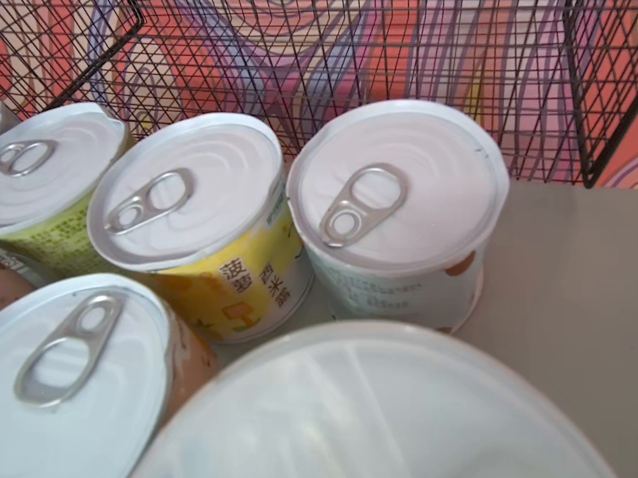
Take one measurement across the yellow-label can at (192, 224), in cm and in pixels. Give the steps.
Physical size ≈ 9.1 cm
Edge pixels: (168, 126), (222, 341)
Size in the image = √((222 - 168)² + (341 - 126)²) = 222 px
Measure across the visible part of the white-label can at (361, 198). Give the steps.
Physical size ≈ 7.1 cm
Edge pixels: (288, 178), (491, 234)
Size in the image = √((491 - 288)² + (234 - 178)²) = 211 px
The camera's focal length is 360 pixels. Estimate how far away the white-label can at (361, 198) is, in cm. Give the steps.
Depth = focal length · physical size / size in the image = 360 · 7.1 / 211 = 12.1 cm
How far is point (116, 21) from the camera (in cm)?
40.5
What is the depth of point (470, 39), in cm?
32.8
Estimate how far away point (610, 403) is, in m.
0.131
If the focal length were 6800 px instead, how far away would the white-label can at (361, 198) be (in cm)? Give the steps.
Depth = focal length · physical size / size in the image = 6800 · 7.1 / 211 = 228.8 cm
